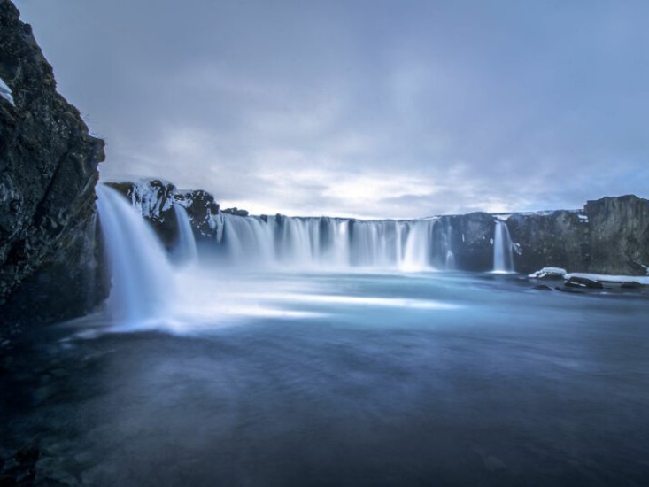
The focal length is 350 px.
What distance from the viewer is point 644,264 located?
33852 millimetres

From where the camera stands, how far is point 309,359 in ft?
24.1

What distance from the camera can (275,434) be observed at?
160 inches

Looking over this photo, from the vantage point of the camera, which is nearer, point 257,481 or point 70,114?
point 257,481

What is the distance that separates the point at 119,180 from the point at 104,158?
36.6 feet

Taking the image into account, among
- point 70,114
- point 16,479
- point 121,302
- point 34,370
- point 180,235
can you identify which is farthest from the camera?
point 180,235

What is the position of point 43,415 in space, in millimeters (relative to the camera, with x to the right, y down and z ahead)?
(-3472, 2131, 4331)

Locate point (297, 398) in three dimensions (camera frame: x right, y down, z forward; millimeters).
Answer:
(-411, 2320, 5226)

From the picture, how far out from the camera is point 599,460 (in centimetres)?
354

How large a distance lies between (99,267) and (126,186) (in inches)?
373

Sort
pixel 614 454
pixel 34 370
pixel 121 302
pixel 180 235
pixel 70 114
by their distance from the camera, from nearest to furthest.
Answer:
pixel 614 454, pixel 34 370, pixel 70 114, pixel 121 302, pixel 180 235

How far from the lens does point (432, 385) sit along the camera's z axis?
5783 millimetres

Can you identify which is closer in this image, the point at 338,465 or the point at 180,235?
the point at 338,465

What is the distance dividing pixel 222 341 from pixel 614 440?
7.45 meters

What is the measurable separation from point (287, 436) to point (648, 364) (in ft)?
26.3

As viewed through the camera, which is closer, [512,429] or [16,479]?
[16,479]

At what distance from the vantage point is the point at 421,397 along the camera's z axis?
17.3 ft

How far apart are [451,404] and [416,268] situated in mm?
43629

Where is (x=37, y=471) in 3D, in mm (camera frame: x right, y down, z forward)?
(-2624, 2086, 3204)

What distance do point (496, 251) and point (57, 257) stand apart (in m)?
44.3

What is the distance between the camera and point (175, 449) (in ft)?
12.1

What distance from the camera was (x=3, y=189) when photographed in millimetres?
4922

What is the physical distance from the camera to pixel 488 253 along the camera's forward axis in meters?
43.8
